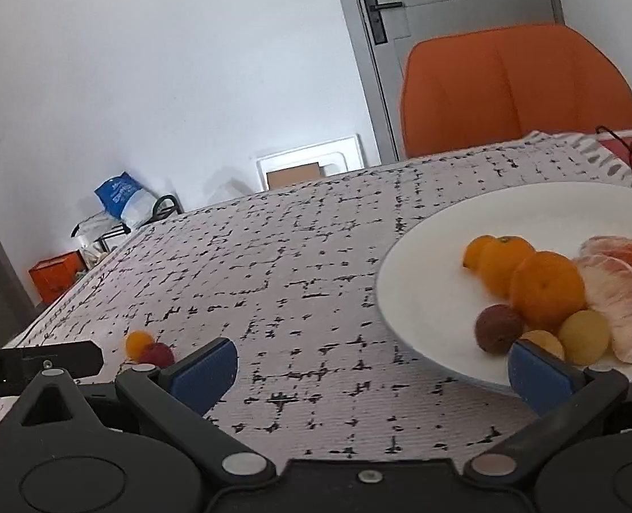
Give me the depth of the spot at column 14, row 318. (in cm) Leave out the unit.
234
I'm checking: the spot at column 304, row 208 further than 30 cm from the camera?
yes
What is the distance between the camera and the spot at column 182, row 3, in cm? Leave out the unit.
157
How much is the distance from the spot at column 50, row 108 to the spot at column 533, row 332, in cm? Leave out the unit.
249
